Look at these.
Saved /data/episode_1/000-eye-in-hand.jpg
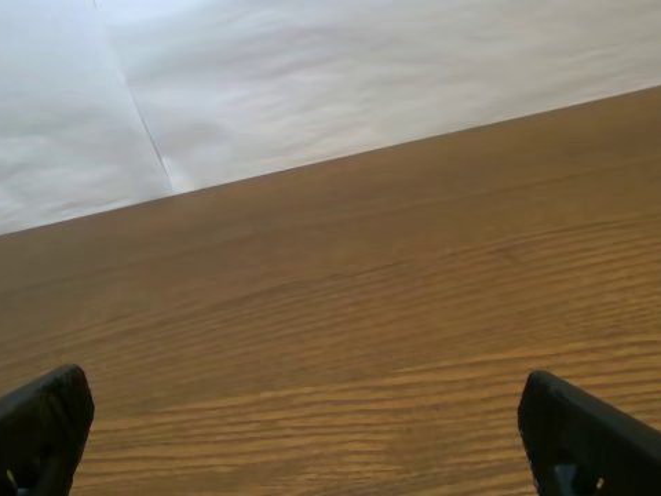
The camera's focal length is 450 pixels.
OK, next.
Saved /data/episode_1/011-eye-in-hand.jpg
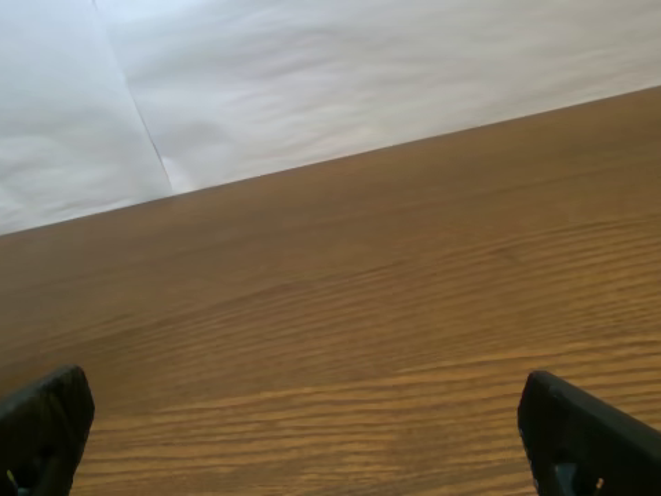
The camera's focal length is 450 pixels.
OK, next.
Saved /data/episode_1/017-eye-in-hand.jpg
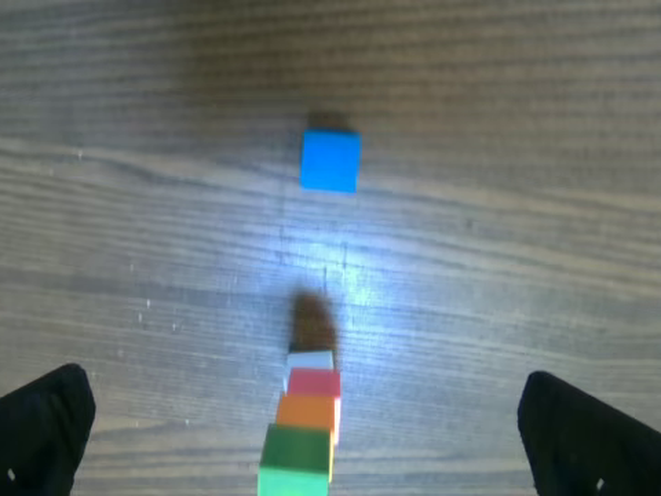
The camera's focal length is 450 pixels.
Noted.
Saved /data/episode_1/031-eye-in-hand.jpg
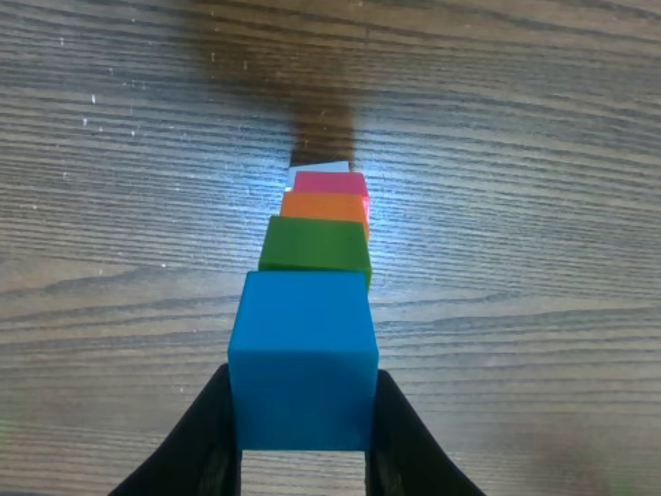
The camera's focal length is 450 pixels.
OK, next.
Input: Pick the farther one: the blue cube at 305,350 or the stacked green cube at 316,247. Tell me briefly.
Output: The stacked green cube.
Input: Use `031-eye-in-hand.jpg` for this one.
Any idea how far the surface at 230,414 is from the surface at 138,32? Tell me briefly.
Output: roughly 0.156 m
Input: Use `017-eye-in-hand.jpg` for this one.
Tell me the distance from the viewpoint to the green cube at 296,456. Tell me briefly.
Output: Its depth is about 0.168 m.
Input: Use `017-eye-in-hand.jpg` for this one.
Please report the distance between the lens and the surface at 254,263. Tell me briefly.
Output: I'd estimate 0.245 m.
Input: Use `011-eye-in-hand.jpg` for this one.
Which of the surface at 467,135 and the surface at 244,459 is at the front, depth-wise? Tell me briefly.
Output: the surface at 244,459
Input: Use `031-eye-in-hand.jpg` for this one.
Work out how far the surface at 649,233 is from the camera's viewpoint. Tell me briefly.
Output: Estimated at 0.215 m.
